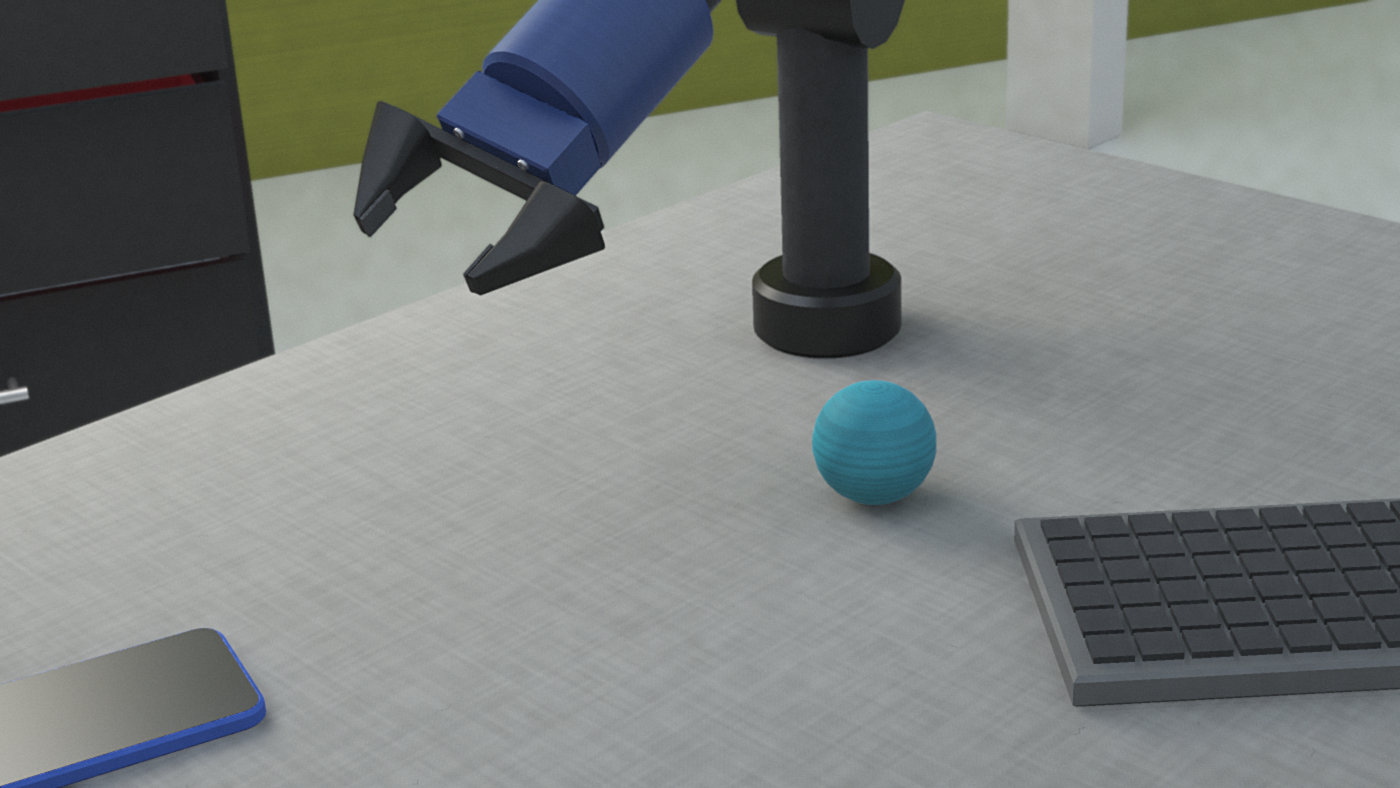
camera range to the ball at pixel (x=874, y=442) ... 916 mm
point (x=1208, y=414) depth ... 1020 mm
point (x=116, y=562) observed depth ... 930 mm
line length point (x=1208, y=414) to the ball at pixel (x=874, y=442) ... 203 mm
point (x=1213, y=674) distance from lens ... 789 mm
